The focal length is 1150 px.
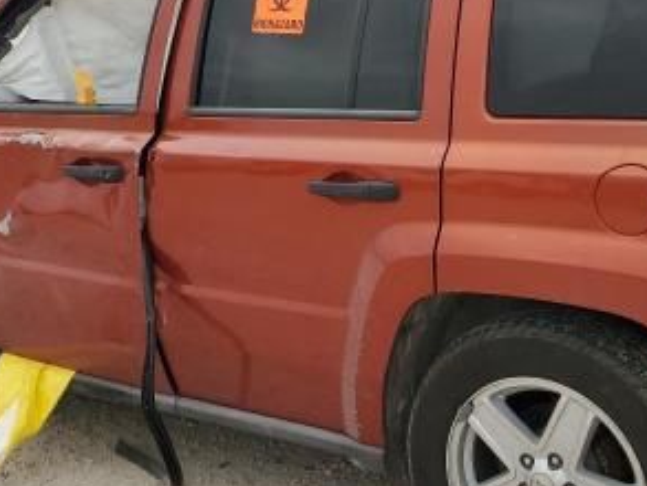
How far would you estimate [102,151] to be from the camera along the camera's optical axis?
361cm

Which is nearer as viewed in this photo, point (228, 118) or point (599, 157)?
point (599, 157)

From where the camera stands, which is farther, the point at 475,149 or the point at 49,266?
the point at 49,266

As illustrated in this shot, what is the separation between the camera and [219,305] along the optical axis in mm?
3443

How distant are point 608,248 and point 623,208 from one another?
10 centimetres

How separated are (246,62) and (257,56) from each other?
1.7 inches

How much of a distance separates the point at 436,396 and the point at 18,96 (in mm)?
1948

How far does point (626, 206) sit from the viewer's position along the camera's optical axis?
261 centimetres

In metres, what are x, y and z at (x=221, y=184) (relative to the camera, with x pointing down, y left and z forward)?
(-0.17, 0.29, 3.34)

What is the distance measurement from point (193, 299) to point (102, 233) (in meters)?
0.40

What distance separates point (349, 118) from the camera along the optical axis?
3.11m

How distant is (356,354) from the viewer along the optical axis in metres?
3.17

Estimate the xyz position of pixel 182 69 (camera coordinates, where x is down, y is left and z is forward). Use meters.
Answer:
(-0.52, 0.42, 3.50)

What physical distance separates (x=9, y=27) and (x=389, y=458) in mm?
2087

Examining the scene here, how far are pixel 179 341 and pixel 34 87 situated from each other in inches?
42.9

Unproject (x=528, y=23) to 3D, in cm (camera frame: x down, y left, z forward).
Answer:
(-55, -51, 282)

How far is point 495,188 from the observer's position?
9.18 feet

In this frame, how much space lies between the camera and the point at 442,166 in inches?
113

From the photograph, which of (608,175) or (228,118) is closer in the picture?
(608,175)

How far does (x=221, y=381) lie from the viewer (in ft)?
11.6

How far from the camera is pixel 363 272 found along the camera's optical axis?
3.08 m
